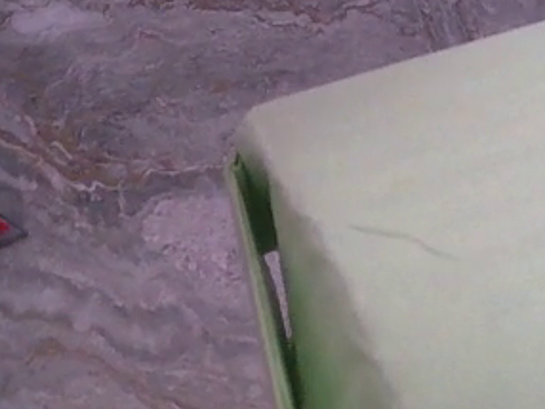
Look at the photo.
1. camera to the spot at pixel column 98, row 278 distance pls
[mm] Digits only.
300
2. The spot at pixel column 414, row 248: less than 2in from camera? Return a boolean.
false
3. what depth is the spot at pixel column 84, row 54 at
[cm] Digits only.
33.2
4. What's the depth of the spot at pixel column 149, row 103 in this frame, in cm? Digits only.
33.5
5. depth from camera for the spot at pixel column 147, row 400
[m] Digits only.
0.289
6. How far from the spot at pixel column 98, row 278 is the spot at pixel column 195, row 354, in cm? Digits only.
4.9
